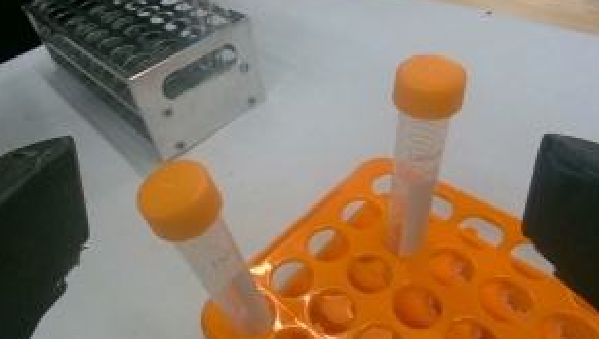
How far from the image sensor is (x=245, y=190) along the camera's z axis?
0.974 ft

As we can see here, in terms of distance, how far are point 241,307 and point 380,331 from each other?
2.12 inches

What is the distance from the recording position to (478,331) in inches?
6.50

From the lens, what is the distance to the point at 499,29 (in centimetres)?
39.3

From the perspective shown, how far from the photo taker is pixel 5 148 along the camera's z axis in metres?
0.37

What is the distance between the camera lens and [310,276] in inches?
7.51

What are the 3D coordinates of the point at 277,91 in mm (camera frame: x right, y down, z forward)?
(-19, -66, 374)

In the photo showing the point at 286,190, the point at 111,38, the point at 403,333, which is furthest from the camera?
the point at 111,38

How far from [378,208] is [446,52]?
0.22 meters

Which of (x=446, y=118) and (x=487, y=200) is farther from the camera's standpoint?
(x=487, y=200)

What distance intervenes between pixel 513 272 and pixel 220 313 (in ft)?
0.38

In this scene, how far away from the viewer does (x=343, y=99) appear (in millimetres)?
353

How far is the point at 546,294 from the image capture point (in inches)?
6.66

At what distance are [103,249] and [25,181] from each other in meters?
0.23

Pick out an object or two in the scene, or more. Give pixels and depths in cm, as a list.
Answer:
- metal rack (146, 52): 29.9 cm
- orange rack (411, 317): 17.5 cm

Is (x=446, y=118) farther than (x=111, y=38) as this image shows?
No

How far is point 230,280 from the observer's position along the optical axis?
0.465ft

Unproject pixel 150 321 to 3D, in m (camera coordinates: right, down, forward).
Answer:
(-0.080, 0.081, 0.236)
